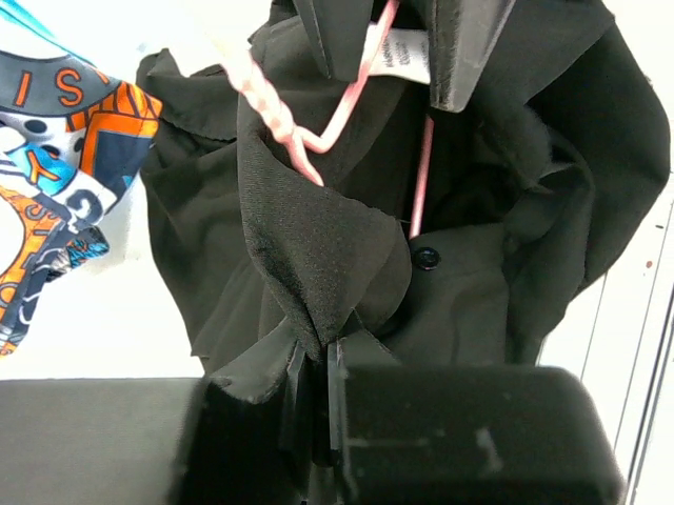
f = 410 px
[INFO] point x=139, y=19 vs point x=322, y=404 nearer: point x=322, y=404
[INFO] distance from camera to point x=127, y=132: 11 inches
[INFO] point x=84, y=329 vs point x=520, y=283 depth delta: 6 inches
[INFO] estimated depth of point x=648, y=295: 11 inches
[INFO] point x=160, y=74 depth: 14 inches
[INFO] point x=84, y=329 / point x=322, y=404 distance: 16 inches
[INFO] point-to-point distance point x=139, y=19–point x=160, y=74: 4 inches
